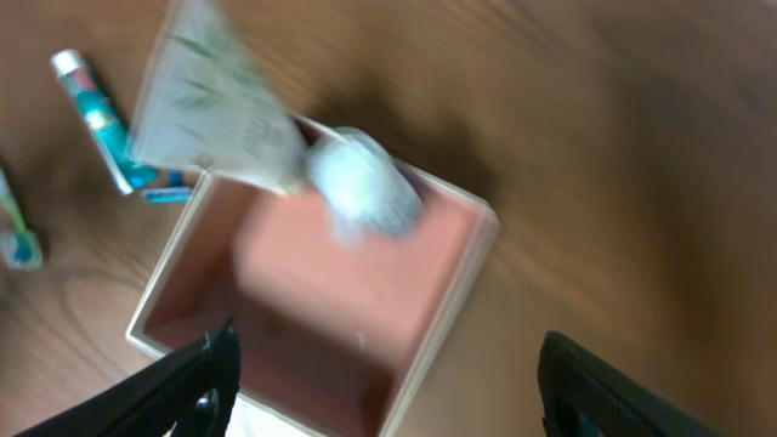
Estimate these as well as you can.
Input: Is the green toothbrush located at the right of the gripper, in this picture? Answer in JSON.
Output: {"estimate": false}
Input: if the hand moves 11 cm straight ahead, does it still fall short of the green toothbrush
Answer in JSON.
Output: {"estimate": true}
